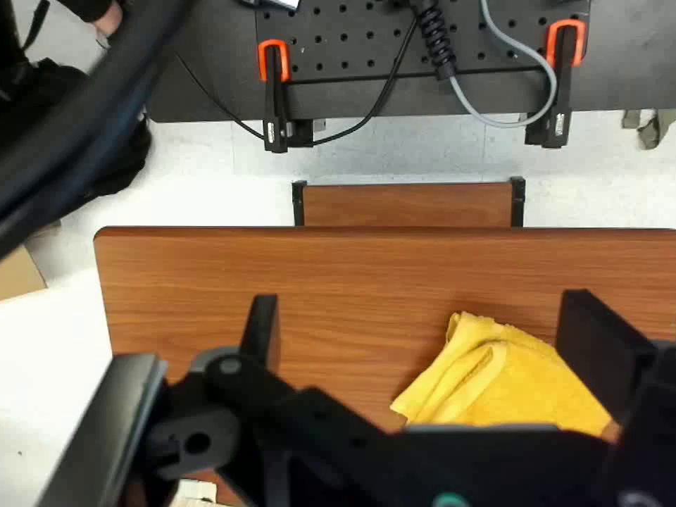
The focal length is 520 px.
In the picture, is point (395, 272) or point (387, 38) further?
point (395, 272)

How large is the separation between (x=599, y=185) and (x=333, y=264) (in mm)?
936

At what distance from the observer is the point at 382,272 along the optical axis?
20.65 inches

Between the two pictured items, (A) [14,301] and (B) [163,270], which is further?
(A) [14,301]

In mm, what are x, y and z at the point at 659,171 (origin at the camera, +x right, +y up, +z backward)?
(730, 186, -1181)

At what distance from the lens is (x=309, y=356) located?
0.57m

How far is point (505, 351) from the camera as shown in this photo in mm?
489

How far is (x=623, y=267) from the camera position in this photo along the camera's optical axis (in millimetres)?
473

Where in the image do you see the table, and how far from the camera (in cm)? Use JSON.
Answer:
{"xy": [198, 282], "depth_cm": 57.0}

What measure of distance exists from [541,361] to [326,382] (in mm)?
224

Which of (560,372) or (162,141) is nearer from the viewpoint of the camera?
(560,372)

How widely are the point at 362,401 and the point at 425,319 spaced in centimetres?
12.3

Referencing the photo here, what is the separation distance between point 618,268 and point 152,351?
50.7 centimetres

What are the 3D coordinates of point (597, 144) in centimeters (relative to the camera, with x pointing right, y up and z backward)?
(59.6, 25.0, -119.3)

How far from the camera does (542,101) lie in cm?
45.4

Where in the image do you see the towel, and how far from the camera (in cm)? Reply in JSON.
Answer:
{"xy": [501, 381], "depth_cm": 51.0}

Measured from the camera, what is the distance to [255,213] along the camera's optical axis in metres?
1.42

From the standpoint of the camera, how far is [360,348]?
1.814ft

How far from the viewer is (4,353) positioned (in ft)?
5.74
